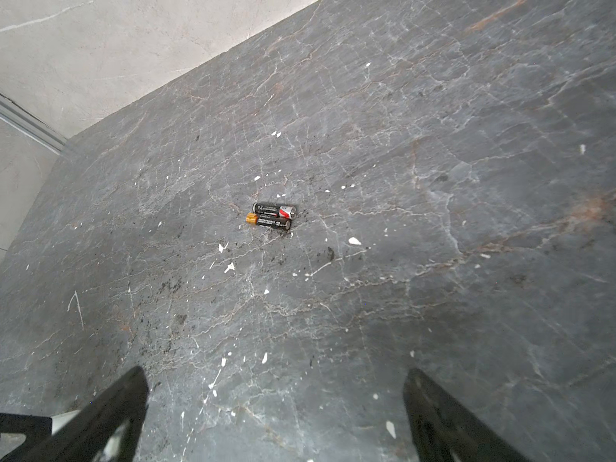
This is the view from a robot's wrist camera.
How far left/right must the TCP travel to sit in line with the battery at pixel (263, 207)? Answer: Around 1.0 centimetres left.
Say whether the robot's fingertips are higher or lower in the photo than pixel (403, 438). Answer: In the photo, the robot's fingertips appear higher than pixel (403, 438).
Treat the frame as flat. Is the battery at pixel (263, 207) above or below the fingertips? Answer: In the frame, the battery at pixel (263, 207) is above the fingertips.
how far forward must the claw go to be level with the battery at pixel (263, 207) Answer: About 15.6 centimetres.
